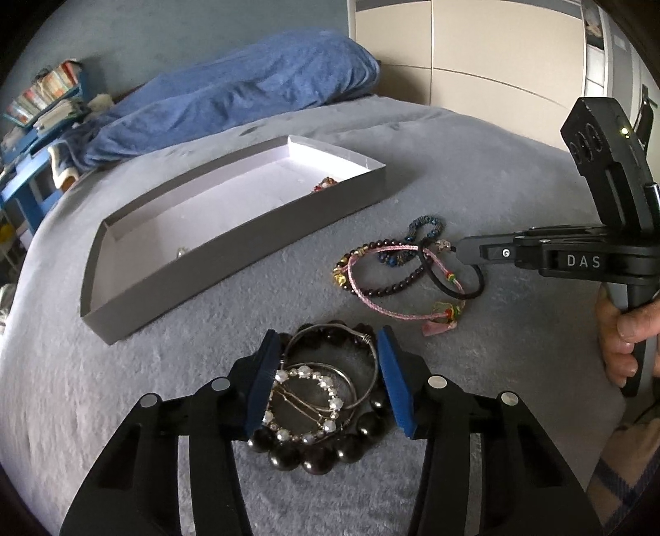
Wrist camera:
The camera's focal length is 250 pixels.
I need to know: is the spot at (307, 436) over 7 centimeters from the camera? yes
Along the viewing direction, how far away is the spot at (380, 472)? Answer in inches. 3.4
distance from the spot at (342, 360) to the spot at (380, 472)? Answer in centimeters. 6.3
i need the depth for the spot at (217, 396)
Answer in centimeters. 6.7
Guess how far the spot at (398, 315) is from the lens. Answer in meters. 0.144
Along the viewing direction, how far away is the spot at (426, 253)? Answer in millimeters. 180
